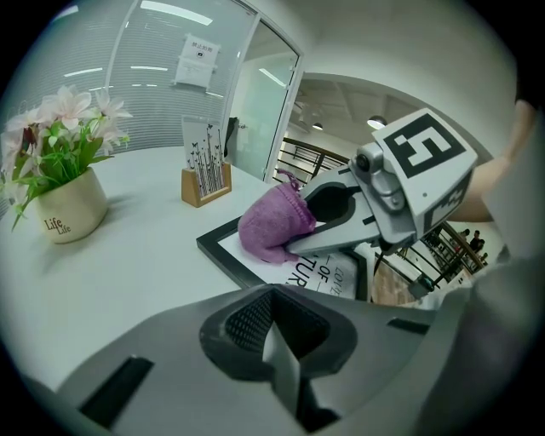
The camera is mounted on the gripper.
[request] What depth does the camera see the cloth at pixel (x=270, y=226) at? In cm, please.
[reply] 11.9 cm
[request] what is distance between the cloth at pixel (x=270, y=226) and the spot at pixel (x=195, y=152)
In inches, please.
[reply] 7.0 in
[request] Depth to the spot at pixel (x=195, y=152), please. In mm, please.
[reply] 177 mm
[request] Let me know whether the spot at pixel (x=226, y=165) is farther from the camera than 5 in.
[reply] yep
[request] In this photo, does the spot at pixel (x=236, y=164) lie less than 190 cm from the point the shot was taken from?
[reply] nope
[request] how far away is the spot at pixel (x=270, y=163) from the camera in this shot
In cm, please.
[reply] 216.8 cm
